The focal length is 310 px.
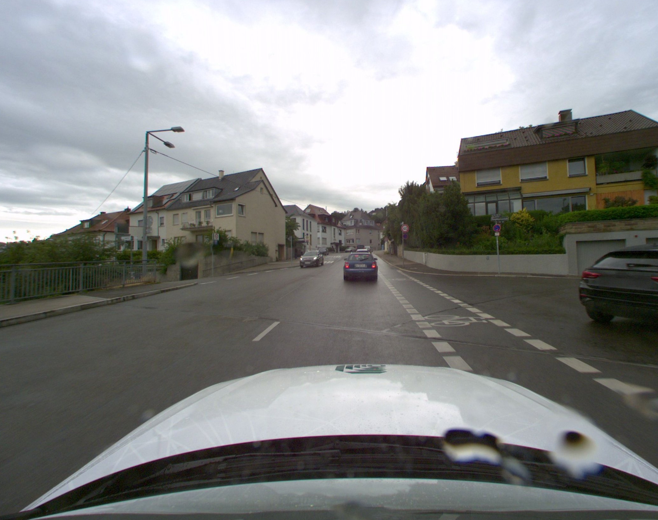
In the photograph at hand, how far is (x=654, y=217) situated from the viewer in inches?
591

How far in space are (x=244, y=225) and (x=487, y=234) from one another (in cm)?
2505

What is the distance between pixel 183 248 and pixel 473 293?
30.0m

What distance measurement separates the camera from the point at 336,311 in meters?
7.91

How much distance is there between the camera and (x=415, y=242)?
102 feet

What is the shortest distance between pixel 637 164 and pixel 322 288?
26.8 m

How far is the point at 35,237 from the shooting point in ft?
58.3

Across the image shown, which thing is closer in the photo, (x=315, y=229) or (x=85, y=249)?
(x=85, y=249)

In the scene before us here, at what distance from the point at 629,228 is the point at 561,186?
23.9ft

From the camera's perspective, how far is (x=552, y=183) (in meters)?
21.9

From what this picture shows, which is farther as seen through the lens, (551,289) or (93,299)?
(93,299)

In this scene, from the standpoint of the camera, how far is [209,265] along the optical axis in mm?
30158

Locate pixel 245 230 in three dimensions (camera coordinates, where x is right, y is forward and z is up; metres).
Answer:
(-9.16, 35.00, 3.29)

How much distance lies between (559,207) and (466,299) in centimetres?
2371

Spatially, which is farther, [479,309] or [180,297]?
[180,297]

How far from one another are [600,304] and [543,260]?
14891 mm

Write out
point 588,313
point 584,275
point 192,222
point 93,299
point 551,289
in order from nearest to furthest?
point 584,275
point 588,313
point 551,289
point 93,299
point 192,222

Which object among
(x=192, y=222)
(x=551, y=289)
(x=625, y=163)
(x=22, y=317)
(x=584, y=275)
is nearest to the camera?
(x=584, y=275)

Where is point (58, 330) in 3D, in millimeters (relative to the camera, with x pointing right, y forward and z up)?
(-5787, 7277, -1498)

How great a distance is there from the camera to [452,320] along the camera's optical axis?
21.1ft

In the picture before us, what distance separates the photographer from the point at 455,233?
21187 millimetres

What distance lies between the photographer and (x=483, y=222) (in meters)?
21.4

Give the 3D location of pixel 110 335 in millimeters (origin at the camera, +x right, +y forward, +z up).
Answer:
(-4276, 6561, -1466)
